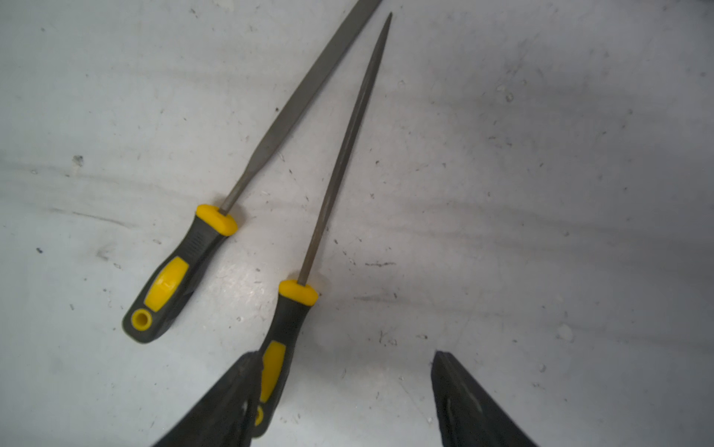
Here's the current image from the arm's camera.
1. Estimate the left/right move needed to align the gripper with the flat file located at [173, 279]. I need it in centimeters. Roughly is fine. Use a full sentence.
The arm's lateral step to align the jaws with the flat file located at [173, 279] is 7 cm left.
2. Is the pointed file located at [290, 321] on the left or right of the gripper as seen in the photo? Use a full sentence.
For alignment with the pointed file located at [290, 321], the direction of travel is left.
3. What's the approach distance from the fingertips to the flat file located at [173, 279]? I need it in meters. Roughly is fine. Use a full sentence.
Looking down the gripper's axis, the fingertips are behind the flat file located at [173, 279] by 0.02 m.
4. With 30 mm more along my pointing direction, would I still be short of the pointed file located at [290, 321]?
No.
